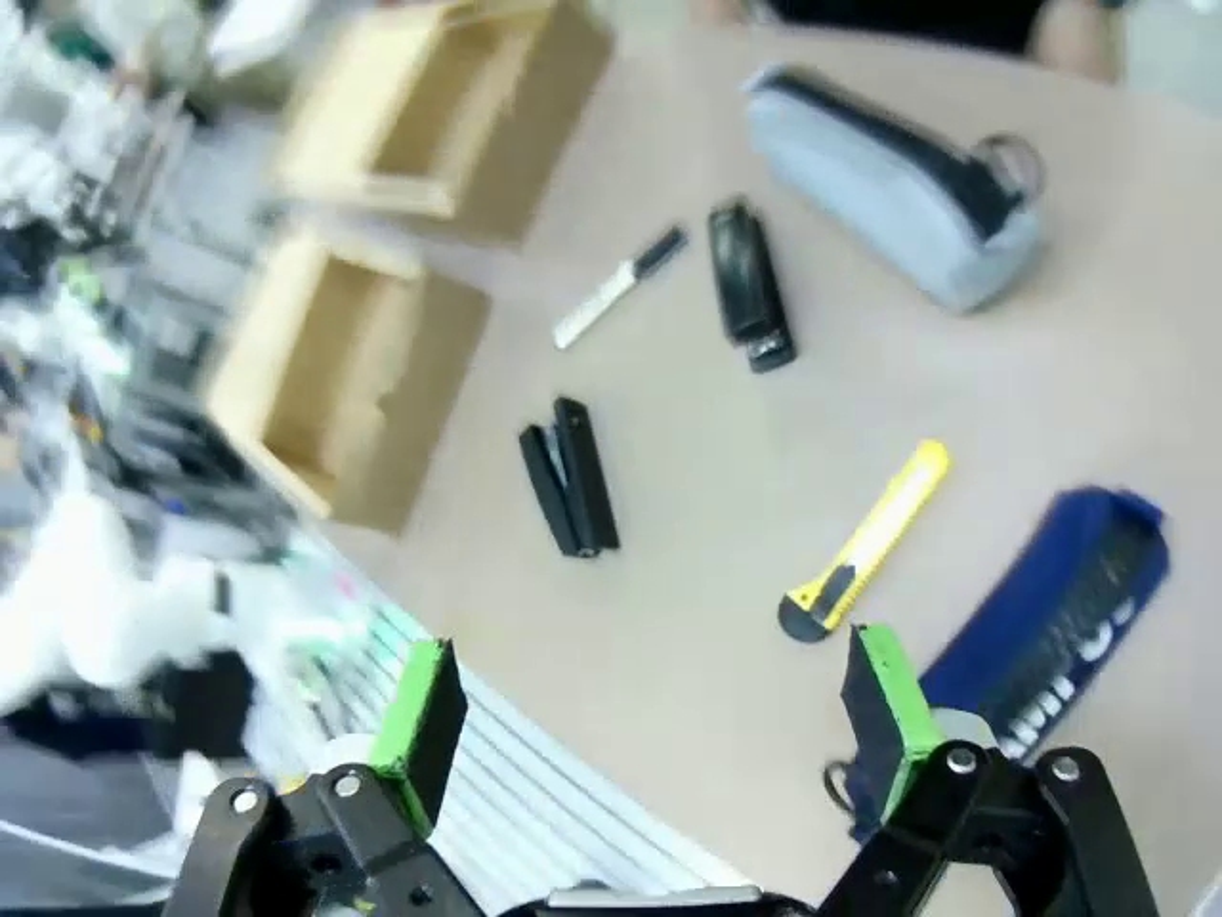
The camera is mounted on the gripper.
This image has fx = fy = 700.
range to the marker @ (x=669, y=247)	521 millimeters.
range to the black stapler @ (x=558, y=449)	529 millimeters.
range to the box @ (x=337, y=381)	731 millimeters.
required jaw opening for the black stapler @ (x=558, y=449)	54 millimeters.
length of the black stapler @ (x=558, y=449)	106 millimeters.
